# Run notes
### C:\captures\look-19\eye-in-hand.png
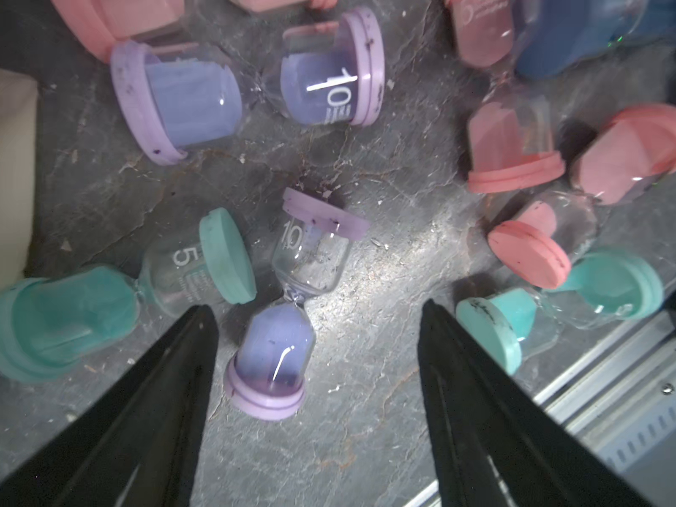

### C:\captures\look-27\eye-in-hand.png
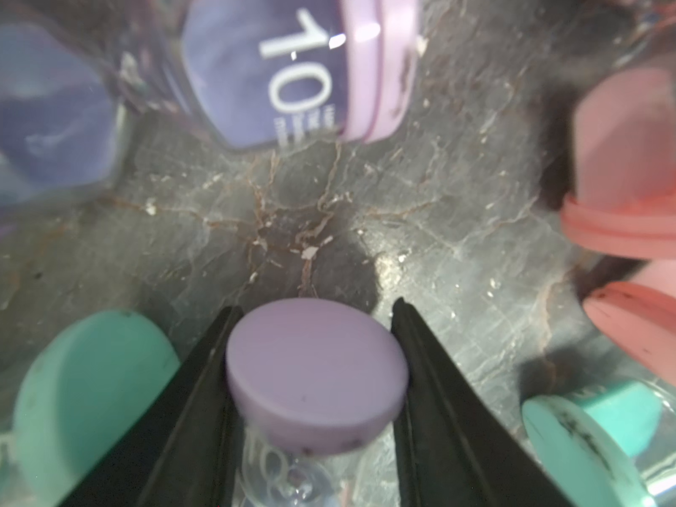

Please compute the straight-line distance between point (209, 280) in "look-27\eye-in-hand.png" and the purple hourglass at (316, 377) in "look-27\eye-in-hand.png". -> About 4.6 cm apart.
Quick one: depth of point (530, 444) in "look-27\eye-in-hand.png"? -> Approximately 12.4 cm.
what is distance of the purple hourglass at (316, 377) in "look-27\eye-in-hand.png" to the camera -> Looks like 7.3 cm.
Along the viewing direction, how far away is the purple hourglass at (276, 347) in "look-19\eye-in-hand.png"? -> Approximately 12.6 cm.
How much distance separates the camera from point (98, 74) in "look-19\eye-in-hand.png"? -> Looks like 12.0 cm.
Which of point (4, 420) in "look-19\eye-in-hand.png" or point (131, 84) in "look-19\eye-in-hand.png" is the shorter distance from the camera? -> Going with point (131, 84) in "look-19\eye-in-hand.png".
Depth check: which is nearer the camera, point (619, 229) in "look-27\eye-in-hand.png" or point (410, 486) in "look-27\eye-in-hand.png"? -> Point (410, 486) in "look-27\eye-in-hand.png" sits closer.
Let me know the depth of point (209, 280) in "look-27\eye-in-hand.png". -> I'd estimate 9.0 cm.
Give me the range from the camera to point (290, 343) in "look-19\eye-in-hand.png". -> I'd estimate 12.8 cm.
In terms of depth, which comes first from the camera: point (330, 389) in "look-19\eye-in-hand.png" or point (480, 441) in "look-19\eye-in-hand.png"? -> Point (480, 441) in "look-19\eye-in-hand.png" sits closer.
